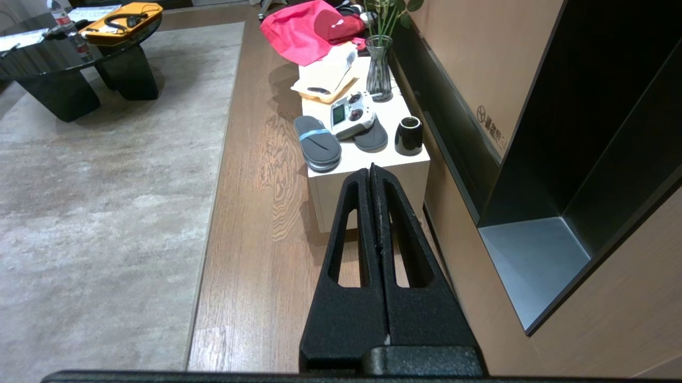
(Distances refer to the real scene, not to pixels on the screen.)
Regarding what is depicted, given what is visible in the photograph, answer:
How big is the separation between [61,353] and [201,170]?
2.901 feet

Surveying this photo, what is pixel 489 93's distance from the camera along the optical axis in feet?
2.594

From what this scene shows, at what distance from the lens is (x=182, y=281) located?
126.8 cm

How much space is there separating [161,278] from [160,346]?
0.262m

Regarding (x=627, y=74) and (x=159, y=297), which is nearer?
(x=627, y=74)

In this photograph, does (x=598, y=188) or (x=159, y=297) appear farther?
(x=159, y=297)

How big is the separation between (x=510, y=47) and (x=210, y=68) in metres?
2.147

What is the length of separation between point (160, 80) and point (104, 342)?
1.762 meters

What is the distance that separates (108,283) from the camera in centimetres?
128.6

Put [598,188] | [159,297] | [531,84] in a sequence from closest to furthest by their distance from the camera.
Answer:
[531,84] → [598,188] → [159,297]

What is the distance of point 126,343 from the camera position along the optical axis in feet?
3.690

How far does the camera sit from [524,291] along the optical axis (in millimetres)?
800

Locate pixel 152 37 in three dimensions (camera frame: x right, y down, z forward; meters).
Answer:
(-1.506, -1.222, 2.796)

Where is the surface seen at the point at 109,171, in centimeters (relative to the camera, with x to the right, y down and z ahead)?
(-114.9, -7.8, 172.4)

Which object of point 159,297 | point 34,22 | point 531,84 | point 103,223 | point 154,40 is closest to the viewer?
point 531,84

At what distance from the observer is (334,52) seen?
1.429 metres

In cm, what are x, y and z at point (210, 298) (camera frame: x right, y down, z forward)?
(-45.4, 40.2, 121.8)

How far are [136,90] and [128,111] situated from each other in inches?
5.61

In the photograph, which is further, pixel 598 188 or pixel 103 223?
pixel 103 223

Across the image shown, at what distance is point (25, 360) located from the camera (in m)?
1.113

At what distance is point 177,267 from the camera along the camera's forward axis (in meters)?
1.309

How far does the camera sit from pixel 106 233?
1451mm

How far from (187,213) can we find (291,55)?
846 mm
